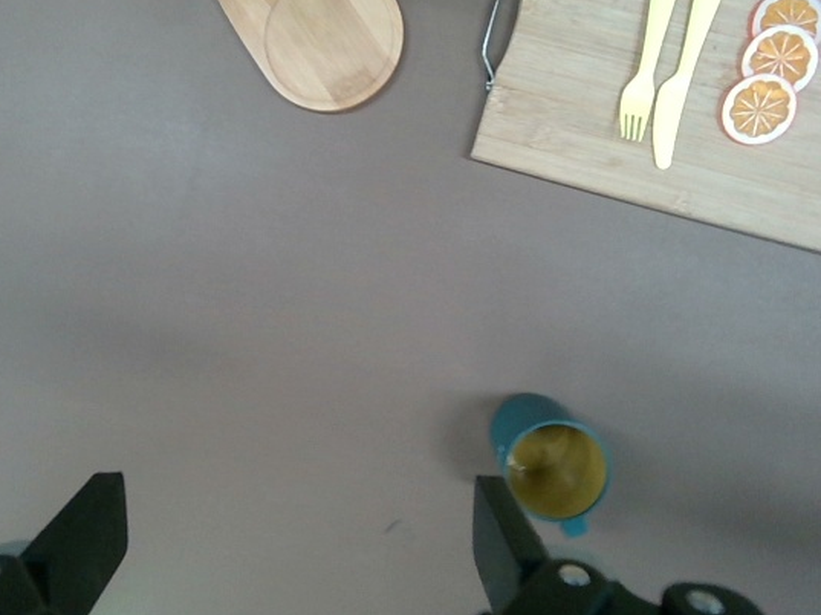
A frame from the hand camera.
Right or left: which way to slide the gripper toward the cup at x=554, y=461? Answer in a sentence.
Relative to the gripper, the cup at x=554, y=461 is on the right.
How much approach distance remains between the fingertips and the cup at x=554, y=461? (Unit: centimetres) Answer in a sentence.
In the gripper's forward direction, the gap from the tips to the cup at x=554, y=461 measures 35.6 centimetres.
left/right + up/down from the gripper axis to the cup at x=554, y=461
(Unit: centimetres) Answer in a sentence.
The alignment correction needed for the cup at x=554, y=461 in the gripper's frame is 20.5 centimetres to the right and 12.7 centimetres down.
